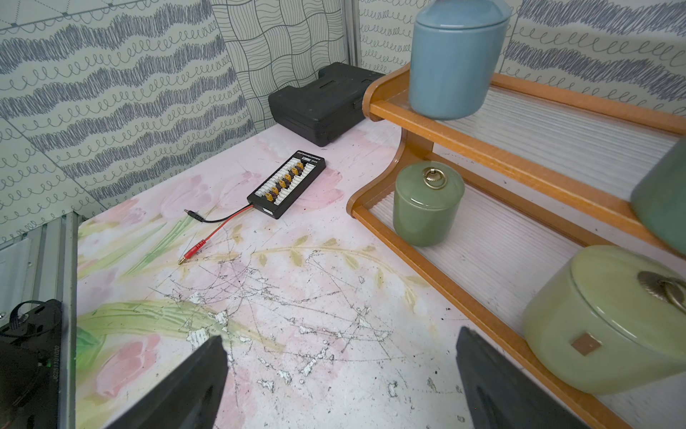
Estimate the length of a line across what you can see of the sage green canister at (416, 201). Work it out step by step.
True size ≈ 6.9 cm
Endpoints: (393, 196), (456, 211)
Apparent size = √((456 − 393)² + (211 − 196)²) = 65 px
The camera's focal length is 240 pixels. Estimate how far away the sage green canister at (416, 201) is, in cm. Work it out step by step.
Distance = focal length × true size / apparent size = 240 × 6.9 / 65 = 25.5 cm
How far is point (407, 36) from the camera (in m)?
0.544
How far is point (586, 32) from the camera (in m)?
0.336
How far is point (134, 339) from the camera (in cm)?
29.3
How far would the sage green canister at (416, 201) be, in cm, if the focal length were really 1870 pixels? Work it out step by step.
Distance = focal length × true size / apparent size = 1870 × 6.9 / 65 = 198.5 cm
